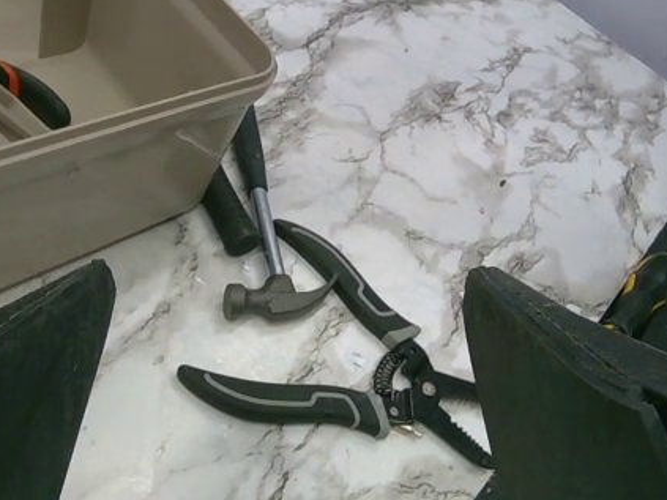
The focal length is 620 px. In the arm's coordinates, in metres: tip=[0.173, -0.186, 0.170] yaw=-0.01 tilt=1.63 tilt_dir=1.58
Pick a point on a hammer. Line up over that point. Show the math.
Hammer: pixel (275, 300)
Going straight down, the gripper lands at: (182, 496)
Error right in the image ≈ 0.031 m
Error up in the image ≈ 0.095 m
Image right, in the arm's axes = (cos(yaw), sin(yaw)) = (cos(-0.01), sin(-0.01)) = (1.000, -0.010)
Image up, in the arm's axes = (-sin(yaw), cos(yaw)) = (0.010, 1.000)
Move = error right × image right + error up × image up = 0.031 × (1.000, -0.010) + 0.095 × (0.010, 1.000) = (0.032, 0.095) m
Goal = tip + move = (0.173, -0.186) + (0.032, 0.095) = (0.205, -0.091) m
Distance to move = √(0.032² + 0.095²) = 0.100 m
Already lined up (within 0.02 m)? 0.100 ≥ 0.02, so no
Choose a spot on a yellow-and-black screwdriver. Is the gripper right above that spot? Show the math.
Yellow-and-black screwdriver: pixel (647, 287)
Going straight down, the gripper lands at: (182, 496)
Error right in the image ≈ 0.301 m
Error up in the image ≈ 0.167 m
Image right, in the arm's axes = (cos(yaw), sin(yaw)) = (cos(-0.01), sin(-0.01)) = (1.000, -0.010)
Image up, in the arm's axes = (-sin(yaw), cos(yaw)) = (0.010, 1.000)
Move = error right × image right + error up × image up = 0.301 × (1.000, -0.010) + 0.167 × (0.010, 1.000) = (0.303, 0.164) m
Goal = tip + move = (0.173, -0.186) + (0.303, 0.164) = (0.476, -0.022) m
Distance to move = √(0.303² + 0.164²) = 0.345 m
Lined up (within 0.02 m)? 0.345 ≥ 0.02, so no
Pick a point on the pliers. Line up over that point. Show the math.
Pliers: pixel (380, 409)
Going straight down, the gripper lands at: (182, 496)
Error right in the image ≈ 0.089 m
Error up in the image ≈ 0.047 m
Image right, in the arm's axes = (cos(yaw), sin(yaw)) = (cos(-0.01), sin(-0.01)) = (1.000, -0.010)
Image up, in the arm's axes = (-sin(yaw), cos(yaw)) = (0.010, 1.000)
Move = error right × image right + error up × image up = 0.089 × (1.000, -0.010) + 0.047 × (0.010, 1.000) = (0.089, 0.046) m
Goal = tip + move = (0.173, -0.186) + (0.089, 0.046) = (0.262, -0.140) m
Distance to move = √(0.089² + 0.046²) = 0.100 m
Already lined up (within 0.02 m)? 0.100 ≥ 0.02, so no
